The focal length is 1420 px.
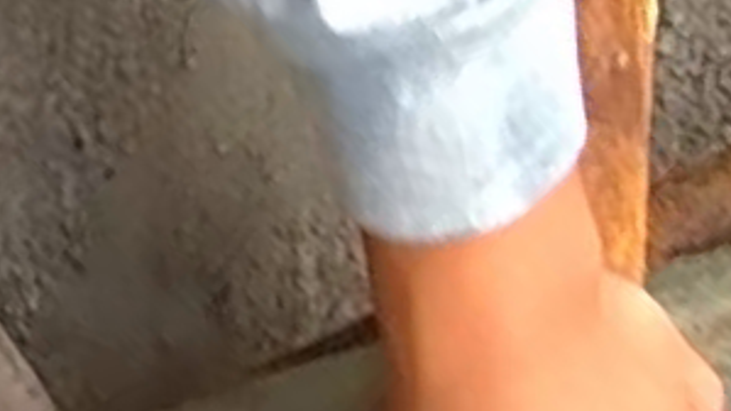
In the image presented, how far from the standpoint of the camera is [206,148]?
22.44 inches

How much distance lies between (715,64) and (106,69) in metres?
0.24

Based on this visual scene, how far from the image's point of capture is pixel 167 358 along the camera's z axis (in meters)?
0.55

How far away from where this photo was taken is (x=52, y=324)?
1.818 ft

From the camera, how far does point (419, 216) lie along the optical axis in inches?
11.03

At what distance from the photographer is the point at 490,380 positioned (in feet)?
0.98

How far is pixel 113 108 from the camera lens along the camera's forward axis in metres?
0.58

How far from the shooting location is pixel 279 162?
0.56 m

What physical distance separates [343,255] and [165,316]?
0.07m

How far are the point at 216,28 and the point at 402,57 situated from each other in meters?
0.33

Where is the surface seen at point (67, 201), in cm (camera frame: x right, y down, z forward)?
(-11.5, -0.1, 56.8)

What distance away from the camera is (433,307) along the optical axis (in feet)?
0.96

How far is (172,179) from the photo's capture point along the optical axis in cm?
56.8

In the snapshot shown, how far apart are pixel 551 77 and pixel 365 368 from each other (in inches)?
6.15

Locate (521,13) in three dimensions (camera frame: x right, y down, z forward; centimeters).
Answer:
(2.9, -3.5, 26.3)

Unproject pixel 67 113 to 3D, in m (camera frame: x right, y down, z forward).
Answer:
(-0.116, -0.035, 0.578)

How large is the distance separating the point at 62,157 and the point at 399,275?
0.31 meters

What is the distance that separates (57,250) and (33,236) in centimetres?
1.1
